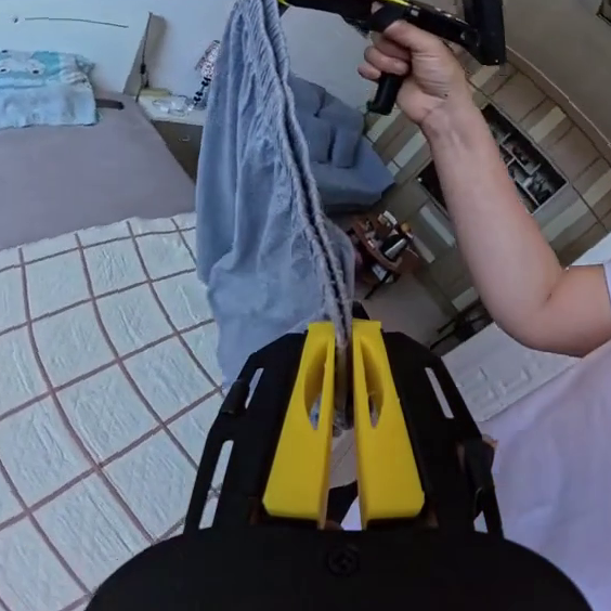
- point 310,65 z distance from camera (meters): 2.61
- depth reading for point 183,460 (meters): 0.68
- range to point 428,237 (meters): 4.05
